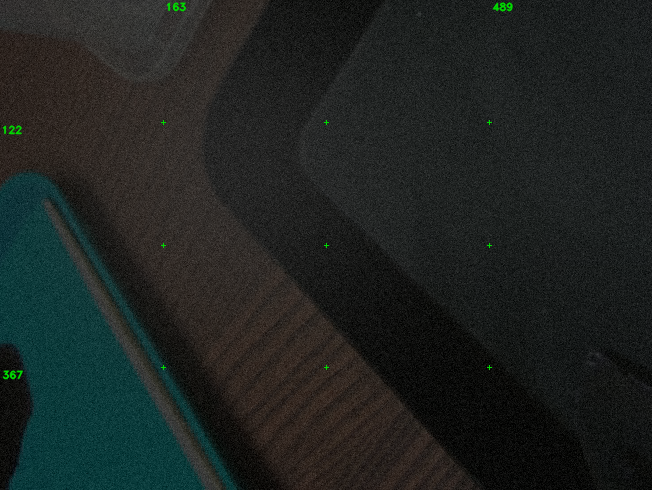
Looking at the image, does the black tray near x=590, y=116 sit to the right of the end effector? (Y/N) Y
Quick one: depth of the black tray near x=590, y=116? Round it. 0.16 m
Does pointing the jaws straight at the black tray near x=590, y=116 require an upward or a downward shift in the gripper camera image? Up
